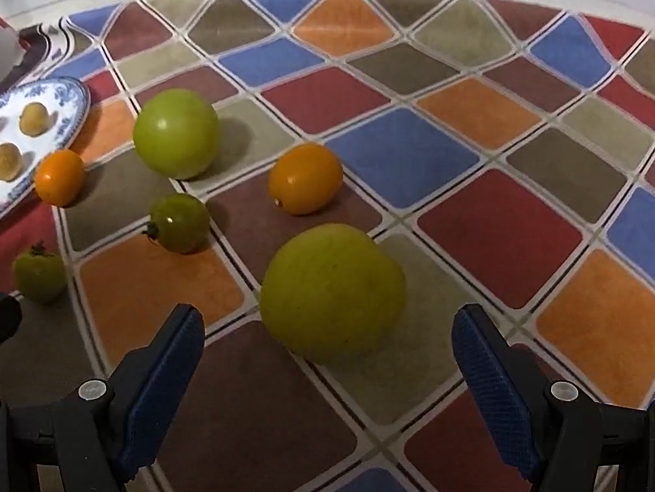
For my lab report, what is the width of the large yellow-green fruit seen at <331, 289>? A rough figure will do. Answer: ~47 mm
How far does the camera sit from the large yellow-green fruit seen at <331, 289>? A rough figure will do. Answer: ~123 mm
